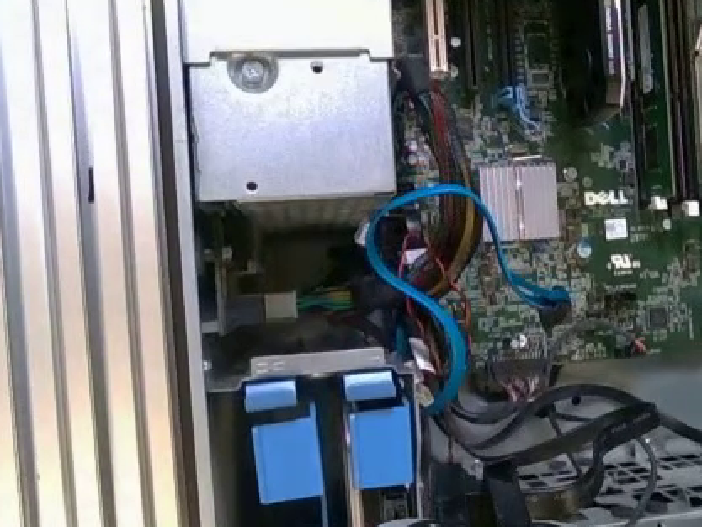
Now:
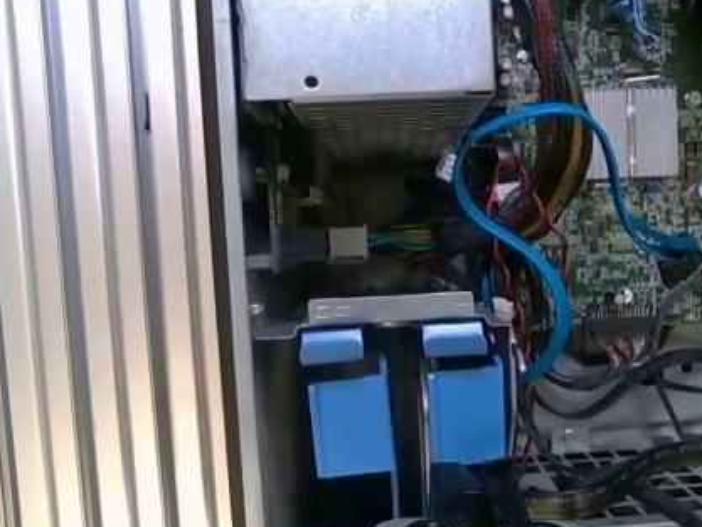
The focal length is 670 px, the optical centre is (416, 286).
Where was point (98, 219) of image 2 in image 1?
[44, 283]
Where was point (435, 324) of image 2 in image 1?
[353, 374]
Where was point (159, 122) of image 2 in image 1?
[103, 197]
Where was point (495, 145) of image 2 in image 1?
[405, 216]
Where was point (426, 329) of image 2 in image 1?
[347, 378]
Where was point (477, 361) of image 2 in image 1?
[388, 403]
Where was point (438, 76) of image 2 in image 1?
[352, 181]
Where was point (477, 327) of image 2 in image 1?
[387, 375]
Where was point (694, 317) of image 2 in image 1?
[579, 357]
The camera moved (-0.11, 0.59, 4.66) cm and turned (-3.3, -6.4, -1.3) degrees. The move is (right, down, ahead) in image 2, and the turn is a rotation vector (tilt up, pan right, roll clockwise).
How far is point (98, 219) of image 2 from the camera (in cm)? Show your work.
Match in image 1: (44, 283)
Lens distortion: small
Without the rotation = (44, 283) rotated by (3.3, 6.4, 1.3) degrees = (136, 238)
Disparity in x = 136 - 98 = 38 px
Pixels from centre = 136 - 416 = -280 px
Depth = (focal length × move right - pixels from centre × move ahead) / disparity = (670 × (-0.11) - (-280) × 4.66) / 38 = (-73.7 - (-1304.8)) / 38 = 1231.1 / 38 = 32.4 cm
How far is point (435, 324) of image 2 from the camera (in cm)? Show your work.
Match in image 1: (353, 374)
Lens distortion: small
Without the rotation = (353, 374) rotated by (3.3, 6.4, 1.3) degrees = (427, 334)
Disparity in y = 334 - 324 = 10 px
Pixels from centre = 334 - 286 = 48 px
Depth = (focal length × move down - pixels from centre × move ahead) / disparity = (670 × 0.59 - 48 × 4.66) / 10 = (395.3 - 223.68) / 10 = 171.62 / 10 = 17.2 cm
